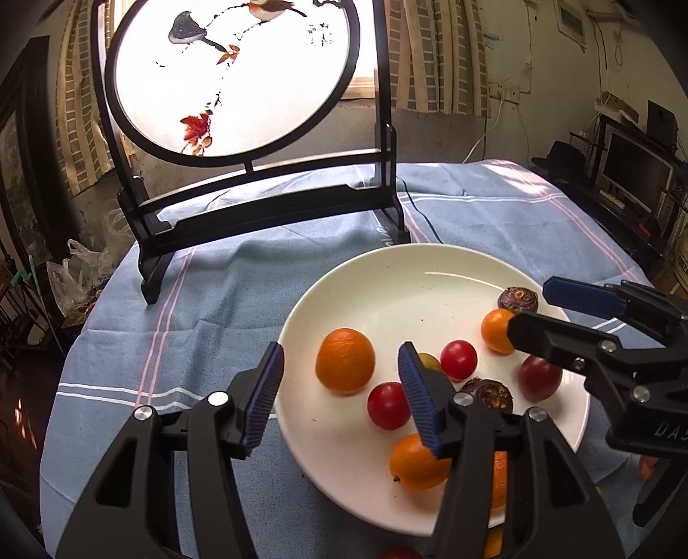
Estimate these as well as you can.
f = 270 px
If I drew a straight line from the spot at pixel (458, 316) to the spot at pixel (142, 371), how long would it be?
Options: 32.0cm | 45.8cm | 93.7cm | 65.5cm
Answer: 32.0cm
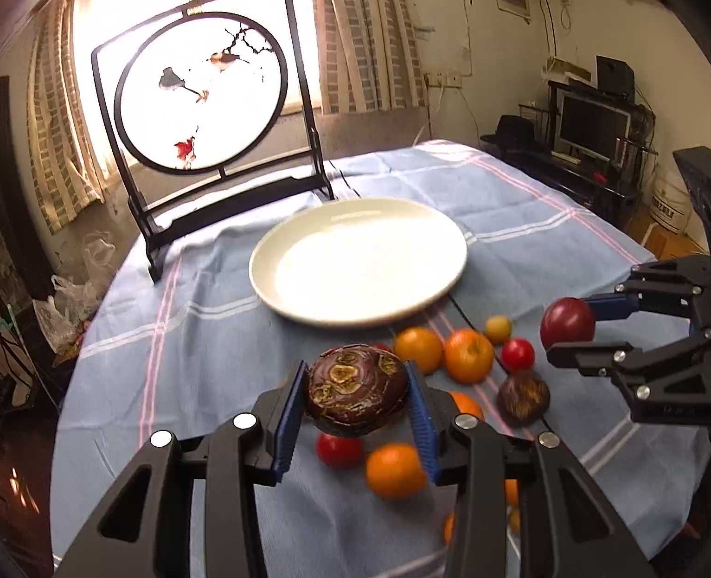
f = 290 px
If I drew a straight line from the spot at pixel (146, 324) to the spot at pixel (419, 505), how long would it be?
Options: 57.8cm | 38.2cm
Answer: 38.2cm
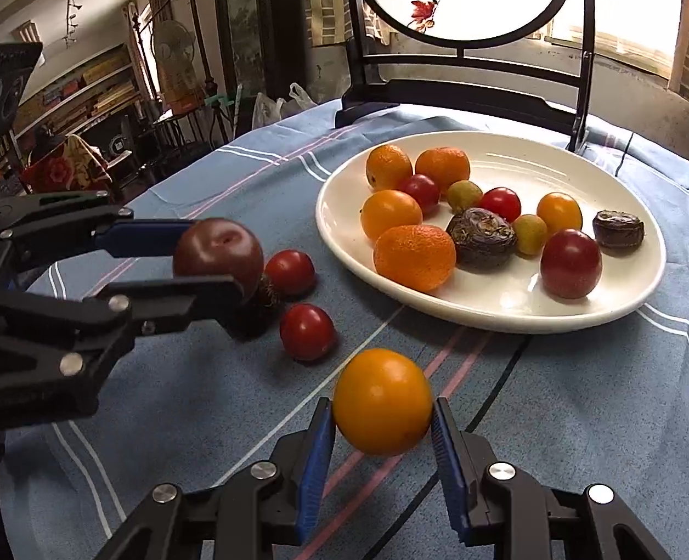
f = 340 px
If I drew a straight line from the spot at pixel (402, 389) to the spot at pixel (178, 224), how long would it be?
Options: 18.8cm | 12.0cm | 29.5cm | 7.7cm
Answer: 12.0cm
